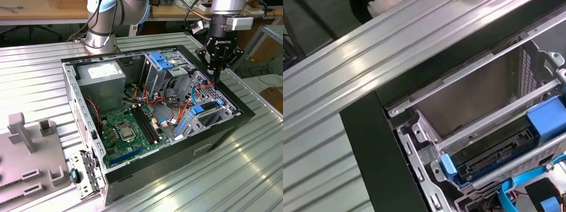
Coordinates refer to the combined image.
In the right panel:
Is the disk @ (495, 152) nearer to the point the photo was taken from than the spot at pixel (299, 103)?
Yes.
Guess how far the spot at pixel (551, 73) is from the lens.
Around 0.226 m.
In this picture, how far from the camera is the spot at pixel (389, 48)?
I'd say 0.478 m.
